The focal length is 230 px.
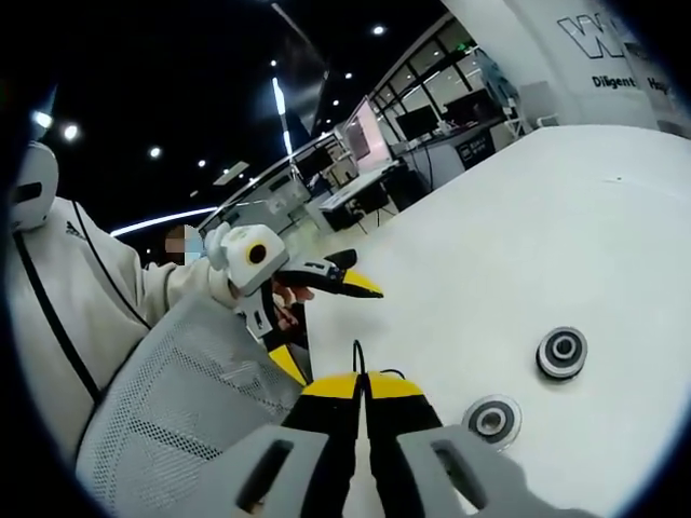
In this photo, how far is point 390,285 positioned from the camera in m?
0.340

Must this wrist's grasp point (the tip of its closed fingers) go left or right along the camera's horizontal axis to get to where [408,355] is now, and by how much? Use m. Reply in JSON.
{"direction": "right", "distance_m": 0.049}

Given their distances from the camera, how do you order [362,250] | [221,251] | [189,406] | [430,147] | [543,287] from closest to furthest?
[189,406] < [543,287] < [221,251] < [362,250] < [430,147]

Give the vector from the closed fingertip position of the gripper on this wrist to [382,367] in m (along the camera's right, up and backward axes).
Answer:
(0.023, -0.044, -0.093)

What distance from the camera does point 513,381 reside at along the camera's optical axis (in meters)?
0.127

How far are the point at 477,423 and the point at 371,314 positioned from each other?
0.697 feet

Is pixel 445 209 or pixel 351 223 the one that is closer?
pixel 445 209

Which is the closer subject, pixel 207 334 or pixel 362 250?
pixel 207 334

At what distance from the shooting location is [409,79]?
320.5 centimetres

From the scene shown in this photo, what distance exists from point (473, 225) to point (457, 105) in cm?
313.0

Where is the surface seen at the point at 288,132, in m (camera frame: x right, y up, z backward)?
(-1.446, 2.853, -4.161)

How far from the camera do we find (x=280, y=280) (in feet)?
0.926

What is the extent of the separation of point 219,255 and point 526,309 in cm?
31.9

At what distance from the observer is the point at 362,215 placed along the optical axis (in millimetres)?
3936

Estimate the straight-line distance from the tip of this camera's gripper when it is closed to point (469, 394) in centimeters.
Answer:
9.5

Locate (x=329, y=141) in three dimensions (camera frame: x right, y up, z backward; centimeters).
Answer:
(-61.4, 287.5, -476.4)

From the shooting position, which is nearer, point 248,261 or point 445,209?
point 248,261

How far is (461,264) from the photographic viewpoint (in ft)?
0.928

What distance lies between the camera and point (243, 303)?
24.5cm

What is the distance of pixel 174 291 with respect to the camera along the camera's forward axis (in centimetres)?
26.2

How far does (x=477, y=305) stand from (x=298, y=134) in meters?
5.389

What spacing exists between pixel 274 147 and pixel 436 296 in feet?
17.933

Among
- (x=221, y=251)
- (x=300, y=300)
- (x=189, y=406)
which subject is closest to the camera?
(x=189, y=406)

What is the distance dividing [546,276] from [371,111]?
654 millimetres

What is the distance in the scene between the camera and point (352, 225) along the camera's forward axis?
12.798ft

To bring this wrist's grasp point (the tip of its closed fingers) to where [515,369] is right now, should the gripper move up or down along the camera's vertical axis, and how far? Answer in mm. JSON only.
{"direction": "down", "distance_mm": 20}

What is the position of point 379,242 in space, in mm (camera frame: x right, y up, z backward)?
(52, 51, -505)
